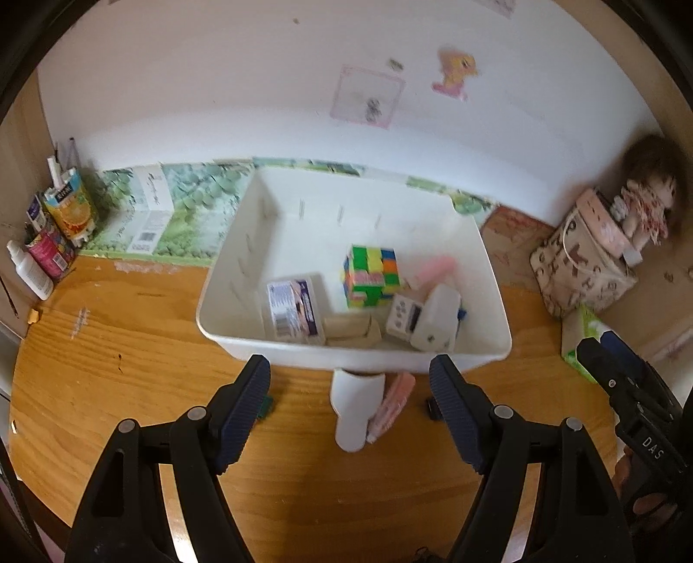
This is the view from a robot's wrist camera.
[request] Tell me the distance from the viewpoint to the surface at x=146, y=194. [cm] Answer in JSON.
[reply] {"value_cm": 33.6}
[request] Which object, the surface at x=530, y=267 or the surface at x=438, y=312, has more distance to the camera? Answer in JSON.
[reply] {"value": "surface at x=530, y=267"}
[request] Distance, the surface at x=438, y=312 to the surface at x=267, y=127 (cm)? Answer in JSON.
[reply] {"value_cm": 29.5}
[request] Any idea how far the surface at x=414, y=413 is from the surface at x=175, y=378 (cm)? Answer in JSON.
[reply] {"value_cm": 27.8}
[request] Is the gap between the camera and the surface at x=414, y=413 smaller than 16cm? Answer in JSON.
[reply] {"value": false}
[request] What depth would a depth sensor at the camera report for the surface at x=175, y=378 (cm)? Answer in JSON.
[reply] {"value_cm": 24.6}
